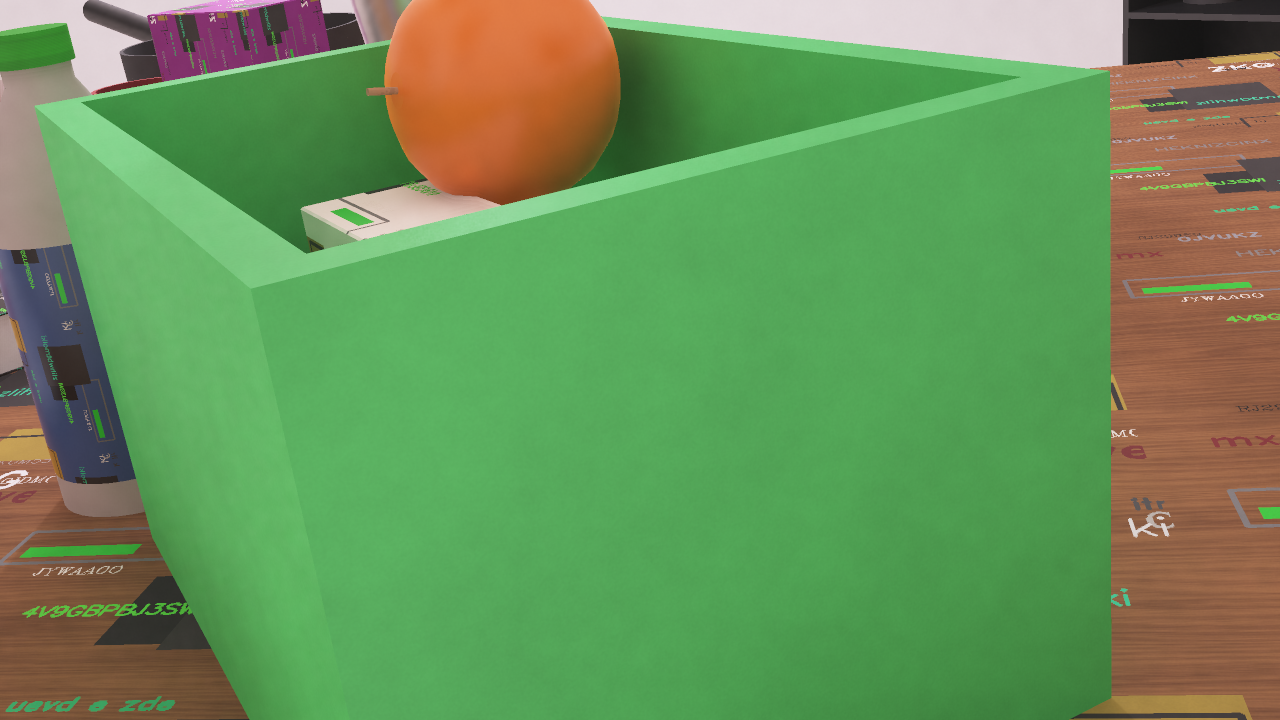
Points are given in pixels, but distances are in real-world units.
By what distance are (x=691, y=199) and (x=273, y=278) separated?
82 mm

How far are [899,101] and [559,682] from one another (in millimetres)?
177

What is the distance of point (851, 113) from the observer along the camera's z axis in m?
0.388

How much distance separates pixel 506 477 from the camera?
0.271 meters

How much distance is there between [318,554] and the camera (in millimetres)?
256

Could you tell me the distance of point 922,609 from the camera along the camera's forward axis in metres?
0.336

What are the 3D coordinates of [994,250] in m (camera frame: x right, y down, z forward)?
(0.080, -0.025, 0.318)

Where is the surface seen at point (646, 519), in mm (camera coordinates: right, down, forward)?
(1, 33, 290)

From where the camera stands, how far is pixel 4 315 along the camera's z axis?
0.758 metres

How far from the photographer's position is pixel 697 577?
11.82 inches

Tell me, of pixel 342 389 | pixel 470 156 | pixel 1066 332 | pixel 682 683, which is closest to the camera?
pixel 342 389

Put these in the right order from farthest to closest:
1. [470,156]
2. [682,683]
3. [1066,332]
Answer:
[470,156] > [1066,332] > [682,683]

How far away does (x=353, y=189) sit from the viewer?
1.764ft

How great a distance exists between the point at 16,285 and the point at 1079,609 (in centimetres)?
40.6

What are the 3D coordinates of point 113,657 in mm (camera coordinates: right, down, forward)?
(-175, 99, 465)

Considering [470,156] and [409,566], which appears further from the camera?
[470,156]

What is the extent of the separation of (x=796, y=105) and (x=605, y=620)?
18.3 centimetres

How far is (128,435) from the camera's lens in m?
0.517

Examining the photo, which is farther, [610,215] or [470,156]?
[470,156]

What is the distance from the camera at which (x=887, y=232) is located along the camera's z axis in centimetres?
30.1

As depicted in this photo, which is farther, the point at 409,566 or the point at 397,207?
the point at 397,207

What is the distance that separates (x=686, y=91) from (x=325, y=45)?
502mm

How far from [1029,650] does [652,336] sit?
14.9cm
